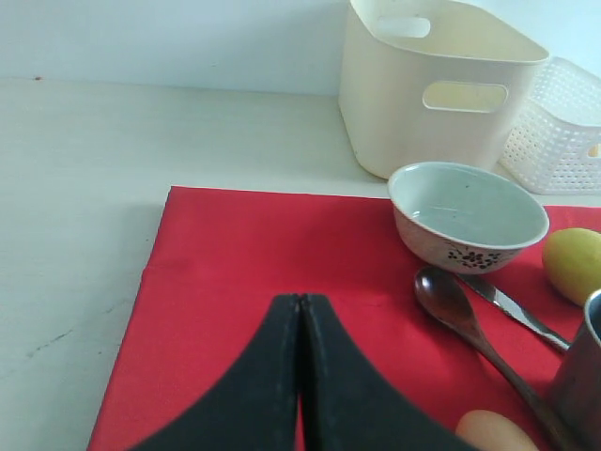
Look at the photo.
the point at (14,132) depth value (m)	0.520
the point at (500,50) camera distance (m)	0.543
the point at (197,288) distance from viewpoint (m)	0.335
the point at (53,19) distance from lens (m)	0.598
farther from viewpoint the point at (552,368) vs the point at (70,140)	point at (70,140)
